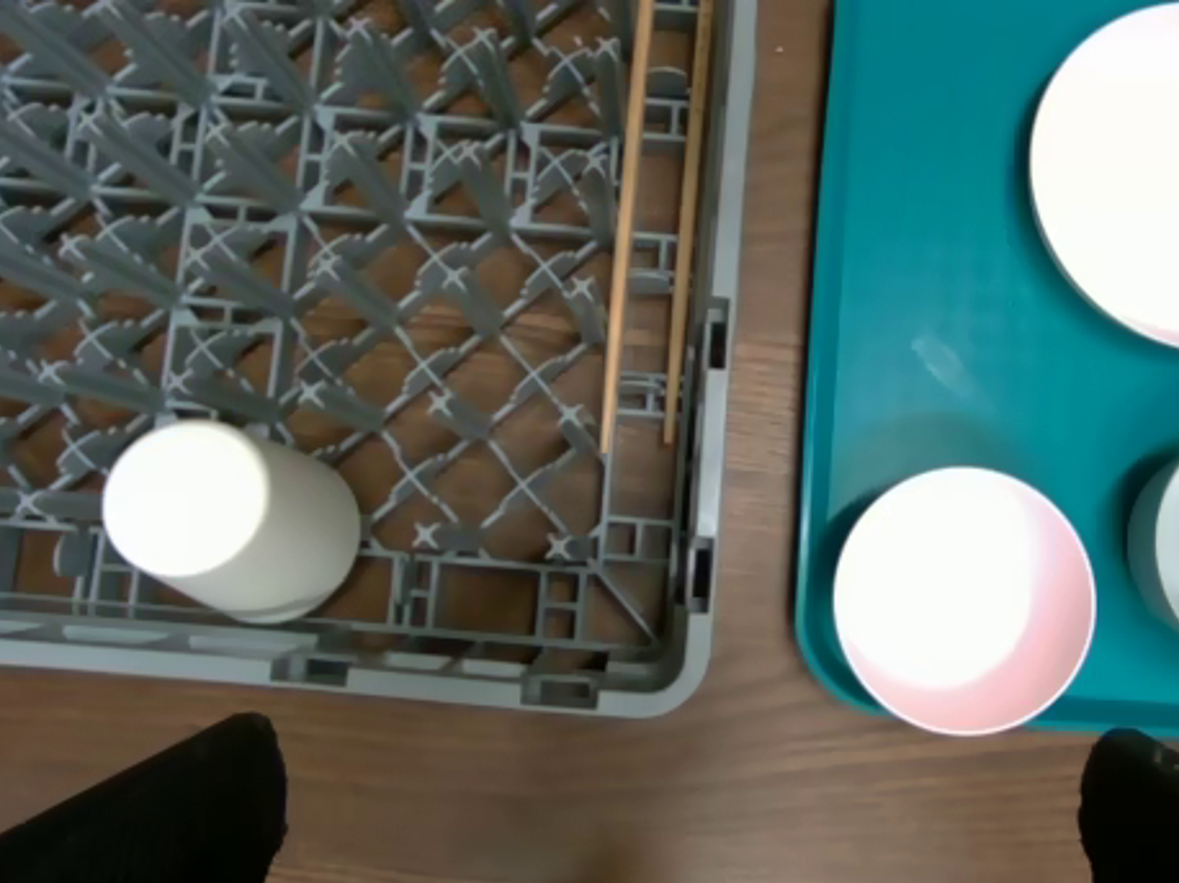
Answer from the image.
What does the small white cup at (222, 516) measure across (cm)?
Maybe 6.6 cm.
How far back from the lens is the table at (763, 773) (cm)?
That's 41.4 cm.
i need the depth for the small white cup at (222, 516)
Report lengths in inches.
Maybe 11.3 in.
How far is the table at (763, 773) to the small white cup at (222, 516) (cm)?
About 27.1 cm.
